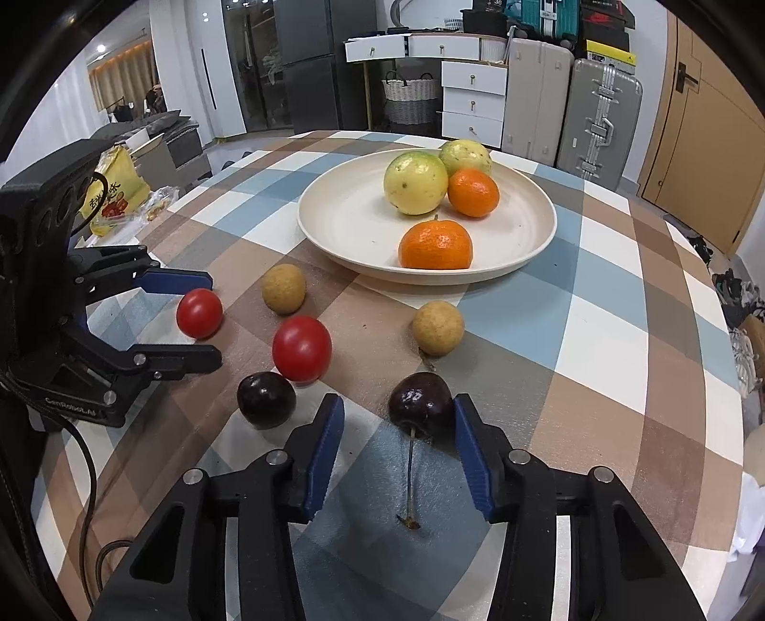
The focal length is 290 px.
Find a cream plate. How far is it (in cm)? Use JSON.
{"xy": [346, 216], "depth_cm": 24.0}
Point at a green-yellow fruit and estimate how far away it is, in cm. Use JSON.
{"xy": [415, 182], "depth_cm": 19.7}
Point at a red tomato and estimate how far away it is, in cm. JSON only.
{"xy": [301, 350], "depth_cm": 13.3}
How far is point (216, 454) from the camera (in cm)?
12.6
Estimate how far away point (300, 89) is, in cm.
153.2
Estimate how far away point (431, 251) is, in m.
0.158
